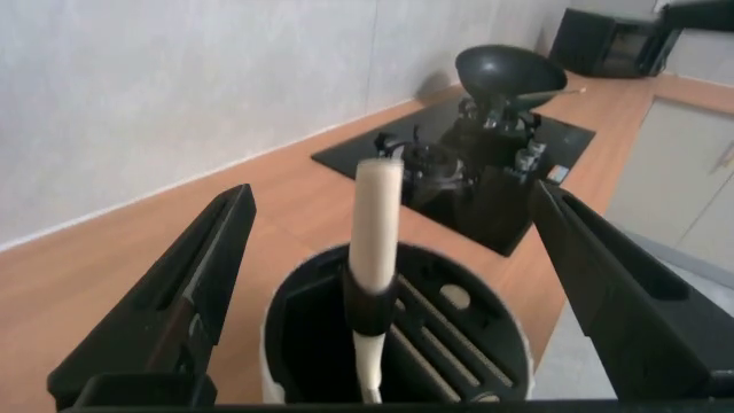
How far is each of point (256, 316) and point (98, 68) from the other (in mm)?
381

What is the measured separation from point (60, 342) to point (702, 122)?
5.864 feet

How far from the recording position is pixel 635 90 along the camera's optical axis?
4.350ft

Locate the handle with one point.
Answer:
[376,224]

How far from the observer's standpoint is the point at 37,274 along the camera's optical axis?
43.2 centimetres

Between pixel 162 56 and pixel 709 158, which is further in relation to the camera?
pixel 709 158

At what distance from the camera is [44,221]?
497 millimetres

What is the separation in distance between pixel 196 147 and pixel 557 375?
1317mm

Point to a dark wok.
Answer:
[512, 70]

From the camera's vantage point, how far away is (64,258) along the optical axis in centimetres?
45.7

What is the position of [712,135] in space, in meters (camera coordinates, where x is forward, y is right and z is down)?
(1.278, 1.202, -0.264)

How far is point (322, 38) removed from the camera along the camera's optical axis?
28.17 inches

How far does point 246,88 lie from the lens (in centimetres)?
64.8

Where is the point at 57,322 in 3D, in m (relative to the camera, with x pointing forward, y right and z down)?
(0.385, -0.323, 0.116)

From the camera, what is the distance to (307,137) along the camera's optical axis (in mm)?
814

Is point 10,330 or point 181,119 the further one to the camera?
point 181,119

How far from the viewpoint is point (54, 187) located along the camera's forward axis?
1.623ft

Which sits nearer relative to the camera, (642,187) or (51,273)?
(51,273)

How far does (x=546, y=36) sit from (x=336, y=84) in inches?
49.85
